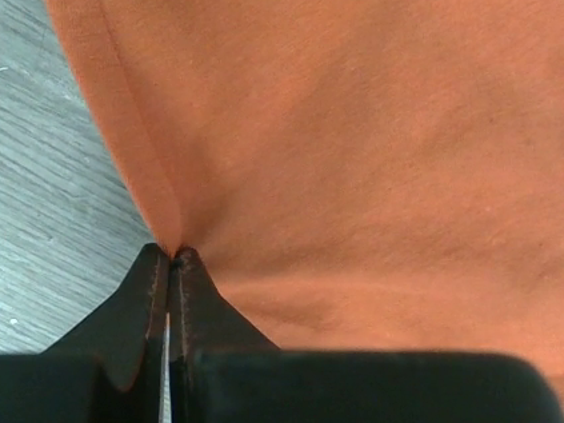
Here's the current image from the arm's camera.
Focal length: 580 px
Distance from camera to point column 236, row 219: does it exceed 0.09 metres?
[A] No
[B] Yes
[B]
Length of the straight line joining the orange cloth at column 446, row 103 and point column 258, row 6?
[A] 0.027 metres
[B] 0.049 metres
[B]
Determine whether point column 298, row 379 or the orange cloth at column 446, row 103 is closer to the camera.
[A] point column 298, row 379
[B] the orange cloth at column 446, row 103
[A]
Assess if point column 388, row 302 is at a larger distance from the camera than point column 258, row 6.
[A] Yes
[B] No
[A]
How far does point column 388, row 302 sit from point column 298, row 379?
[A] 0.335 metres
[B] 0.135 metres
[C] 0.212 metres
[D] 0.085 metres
[B]
